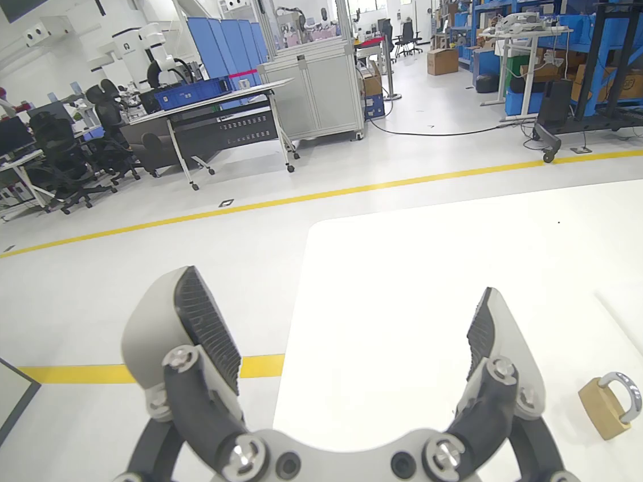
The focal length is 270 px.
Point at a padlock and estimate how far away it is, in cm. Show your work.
Position in the image: (606, 408)
Opposite edges: (598, 377), (629, 428)
Apparent size = √((629 − 598)² + (428 − 377)²) = 60 px
Physical size ≈ 4.4 cm
Distance from the camera = focal length × physical size / apparent size = 270 × 4.4 / 60 = 19.8 cm
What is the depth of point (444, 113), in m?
3.15
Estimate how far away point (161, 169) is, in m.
3.82
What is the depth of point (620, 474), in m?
0.20
